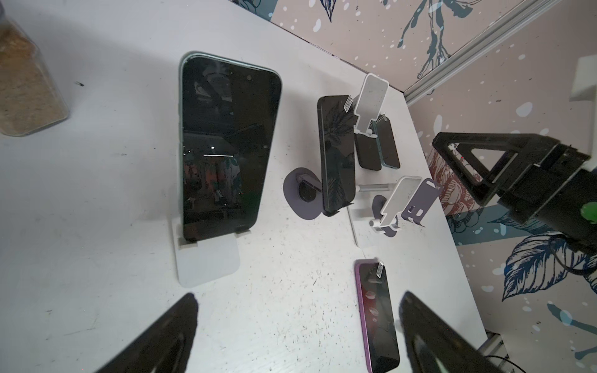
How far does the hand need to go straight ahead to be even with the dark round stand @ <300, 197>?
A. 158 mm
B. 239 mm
B
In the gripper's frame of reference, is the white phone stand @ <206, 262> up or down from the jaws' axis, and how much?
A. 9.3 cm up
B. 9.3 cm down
B
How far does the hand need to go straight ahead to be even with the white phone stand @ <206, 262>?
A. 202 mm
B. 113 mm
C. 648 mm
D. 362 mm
B
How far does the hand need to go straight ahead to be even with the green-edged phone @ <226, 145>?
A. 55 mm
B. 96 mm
B
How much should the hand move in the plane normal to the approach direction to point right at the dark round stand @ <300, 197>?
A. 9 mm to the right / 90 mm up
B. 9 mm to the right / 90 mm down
B
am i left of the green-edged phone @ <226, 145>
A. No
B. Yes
A
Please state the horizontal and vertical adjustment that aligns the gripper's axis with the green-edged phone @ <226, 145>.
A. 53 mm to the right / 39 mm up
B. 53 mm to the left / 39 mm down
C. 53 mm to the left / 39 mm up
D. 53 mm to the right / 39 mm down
C
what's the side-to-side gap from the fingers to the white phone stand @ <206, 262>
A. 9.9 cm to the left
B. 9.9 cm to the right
A
